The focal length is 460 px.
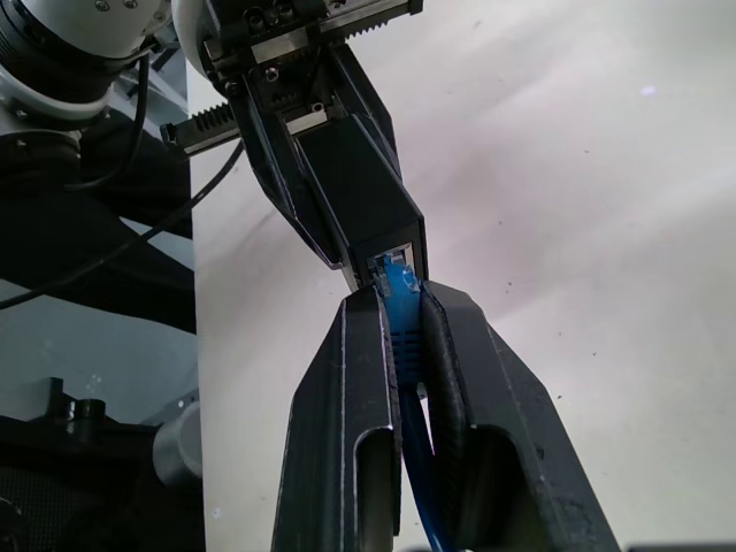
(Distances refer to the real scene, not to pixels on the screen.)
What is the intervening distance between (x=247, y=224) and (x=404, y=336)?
231 millimetres

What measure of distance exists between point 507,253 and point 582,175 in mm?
50

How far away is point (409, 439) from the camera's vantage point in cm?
7.9

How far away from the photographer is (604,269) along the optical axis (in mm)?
188

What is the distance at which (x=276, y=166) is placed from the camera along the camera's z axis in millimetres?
119

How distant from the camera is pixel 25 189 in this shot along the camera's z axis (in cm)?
23.8

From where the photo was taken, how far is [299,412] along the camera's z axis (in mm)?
67

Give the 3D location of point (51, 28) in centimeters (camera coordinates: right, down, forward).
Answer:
(-12.7, -10.1, 18.3)

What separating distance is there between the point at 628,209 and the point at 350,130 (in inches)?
5.54

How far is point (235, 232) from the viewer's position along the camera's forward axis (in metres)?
0.302

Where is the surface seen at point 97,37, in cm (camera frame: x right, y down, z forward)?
(-11.1, -10.0, 18.8)

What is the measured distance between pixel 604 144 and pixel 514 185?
44 millimetres

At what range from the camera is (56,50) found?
19.2 centimetres

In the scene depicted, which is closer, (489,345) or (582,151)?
(489,345)

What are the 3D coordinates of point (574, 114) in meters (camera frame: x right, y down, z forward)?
(0.106, -0.081, 0.225)

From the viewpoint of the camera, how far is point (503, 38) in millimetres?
271

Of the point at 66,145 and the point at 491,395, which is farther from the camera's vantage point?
the point at 66,145

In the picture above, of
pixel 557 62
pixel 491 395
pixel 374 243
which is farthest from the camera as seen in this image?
pixel 557 62

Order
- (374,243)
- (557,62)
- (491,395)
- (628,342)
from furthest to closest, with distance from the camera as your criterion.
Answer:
(557,62) → (628,342) → (374,243) → (491,395)

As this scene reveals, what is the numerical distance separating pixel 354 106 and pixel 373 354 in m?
0.089

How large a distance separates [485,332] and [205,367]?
0.231 meters

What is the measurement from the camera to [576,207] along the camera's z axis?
0.204 metres

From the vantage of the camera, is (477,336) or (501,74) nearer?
(477,336)
